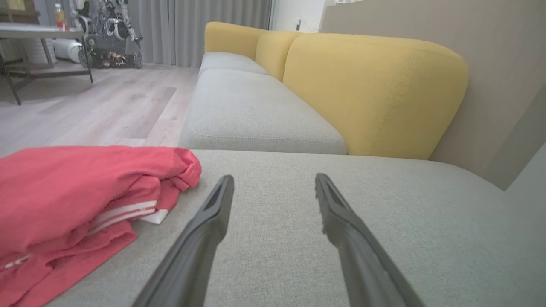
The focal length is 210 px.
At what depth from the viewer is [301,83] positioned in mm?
1249

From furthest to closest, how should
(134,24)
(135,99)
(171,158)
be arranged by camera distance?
(134,24) → (135,99) → (171,158)

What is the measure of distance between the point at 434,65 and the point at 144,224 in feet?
2.612

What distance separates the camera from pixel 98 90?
1.740 metres

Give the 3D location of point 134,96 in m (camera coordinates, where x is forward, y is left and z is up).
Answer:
(1.744, 1.181, 0.570)

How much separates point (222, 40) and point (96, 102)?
63.22 inches

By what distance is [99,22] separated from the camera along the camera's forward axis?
2484 mm

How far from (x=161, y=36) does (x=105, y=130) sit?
2567 mm

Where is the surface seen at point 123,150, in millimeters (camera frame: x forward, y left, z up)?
(264, 193, 16)

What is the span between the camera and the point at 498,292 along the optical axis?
0.250 metres

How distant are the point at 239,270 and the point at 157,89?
2.265m

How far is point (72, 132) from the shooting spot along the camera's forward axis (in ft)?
3.635

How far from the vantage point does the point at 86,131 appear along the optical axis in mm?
1142

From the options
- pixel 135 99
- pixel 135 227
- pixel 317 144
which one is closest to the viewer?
pixel 135 227

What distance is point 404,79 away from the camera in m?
0.602

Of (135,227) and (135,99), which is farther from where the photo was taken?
(135,99)

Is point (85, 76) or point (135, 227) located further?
point (85, 76)

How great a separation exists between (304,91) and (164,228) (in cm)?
110.5

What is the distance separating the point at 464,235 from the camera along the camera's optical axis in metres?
0.326

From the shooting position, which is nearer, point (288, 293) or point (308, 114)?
point (288, 293)

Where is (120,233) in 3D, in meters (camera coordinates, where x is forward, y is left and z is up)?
(0.224, 0.168, -0.077)

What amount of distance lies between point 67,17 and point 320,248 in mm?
3913

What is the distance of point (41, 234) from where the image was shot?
0.174m
